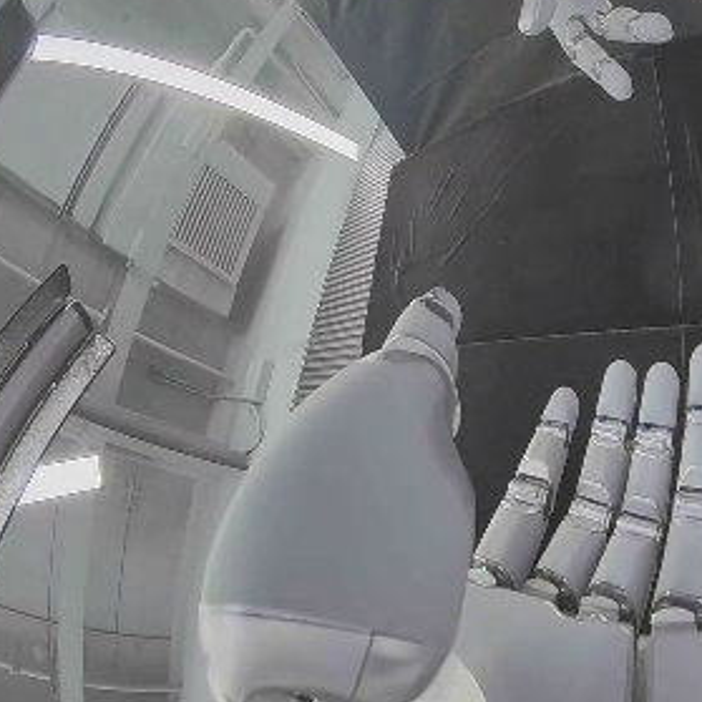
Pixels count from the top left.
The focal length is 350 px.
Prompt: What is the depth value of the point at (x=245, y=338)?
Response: 240.0 cm

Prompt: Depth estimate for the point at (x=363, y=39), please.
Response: 112.0 cm

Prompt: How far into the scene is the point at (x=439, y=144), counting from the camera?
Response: 128.0 cm

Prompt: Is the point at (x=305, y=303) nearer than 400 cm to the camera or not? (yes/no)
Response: yes

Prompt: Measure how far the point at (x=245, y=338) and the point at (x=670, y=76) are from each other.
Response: 247.0 cm

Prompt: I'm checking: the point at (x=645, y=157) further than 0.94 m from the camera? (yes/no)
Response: no

